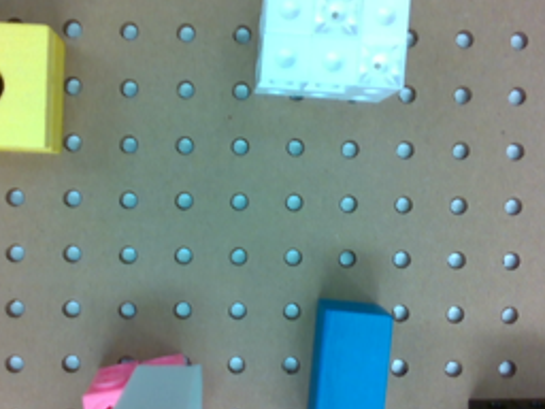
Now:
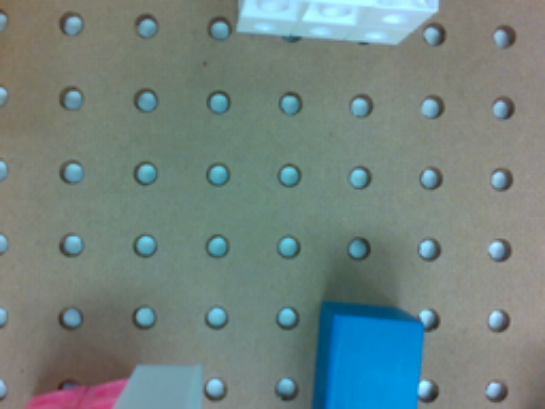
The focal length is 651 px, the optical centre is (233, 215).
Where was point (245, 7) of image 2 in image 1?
[261, 82]
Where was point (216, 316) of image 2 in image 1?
[237, 309]
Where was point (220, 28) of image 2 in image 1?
[241, 90]
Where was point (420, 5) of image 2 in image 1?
[391, 83]
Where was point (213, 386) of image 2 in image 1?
[235, 362]
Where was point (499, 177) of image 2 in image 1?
[457, 204]
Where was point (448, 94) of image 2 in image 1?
[417, 140]
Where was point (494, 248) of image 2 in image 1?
[453, 258]
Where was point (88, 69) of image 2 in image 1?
[141, 121]
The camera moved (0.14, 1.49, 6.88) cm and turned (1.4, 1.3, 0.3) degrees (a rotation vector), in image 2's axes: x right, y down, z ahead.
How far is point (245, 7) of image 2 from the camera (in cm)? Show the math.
Match in image 1: (261, 82)
Lens distortion: small
Without the rotation = (261, 82) rotated by (-1.4, -1.3, -0.3) degrees = (245, 98)
Parallax in y = 98 − 7 = 91 px
Pixels from centre = 98 − 215 = -117 px
Depth = (focal length × move down − pixels from centre × move ahead) ÷ parallax = (651 × 1.49 − (-117) × 6.88) ÷ 91 = (969.99 − (-804.96)) ÷ 91 = 1774.95 ÷ 91 = 19.5 cm
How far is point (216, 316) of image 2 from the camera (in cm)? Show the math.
Match in image 1: (237, 309)
Lens distortion: small
Without the rotation = (237, 309) rotated by (-1.4, -1.3, -0.3) degrees = (223, 325)
Parallax in y = 325 − 316 = 9 px, too small to triangulate
Depth ≈ 22.8 cm
